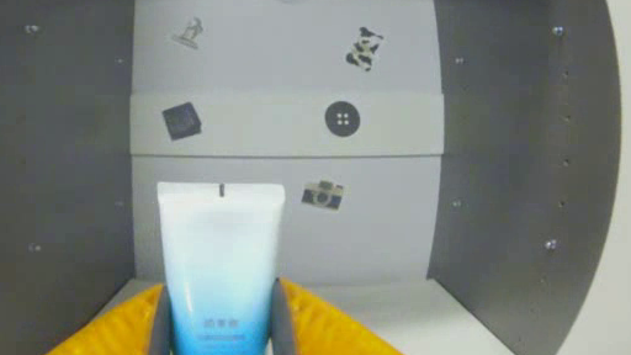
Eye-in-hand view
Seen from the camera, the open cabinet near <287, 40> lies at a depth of 44.2 cm.
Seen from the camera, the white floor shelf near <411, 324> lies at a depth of 39.2 cm.
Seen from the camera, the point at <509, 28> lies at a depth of 31.7 cm.
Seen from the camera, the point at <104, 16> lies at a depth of 33.4 cm.
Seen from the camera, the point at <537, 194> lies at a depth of 30.5 cm.
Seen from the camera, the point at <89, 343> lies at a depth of 9.4 cm.
